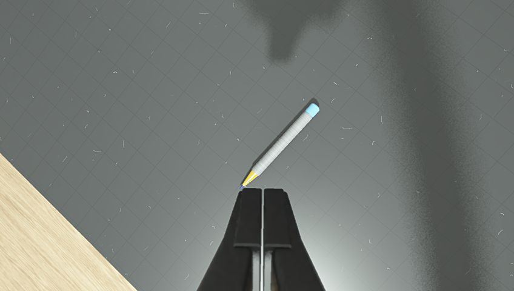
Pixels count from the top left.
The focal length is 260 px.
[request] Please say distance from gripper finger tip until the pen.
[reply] About 132 millimeters.
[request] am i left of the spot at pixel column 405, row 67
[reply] Yes.
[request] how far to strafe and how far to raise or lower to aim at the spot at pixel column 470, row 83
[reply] 181 millimeters right, then 41 millimeters up.
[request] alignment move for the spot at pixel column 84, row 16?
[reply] 194 millimeters left, then 105 millimeters up.
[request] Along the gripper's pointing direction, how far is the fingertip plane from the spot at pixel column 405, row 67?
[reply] About 151 millimeters.
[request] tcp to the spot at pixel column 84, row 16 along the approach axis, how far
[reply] About 205 millimeters.
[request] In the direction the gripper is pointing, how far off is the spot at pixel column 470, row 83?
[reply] About 140 millimeters.
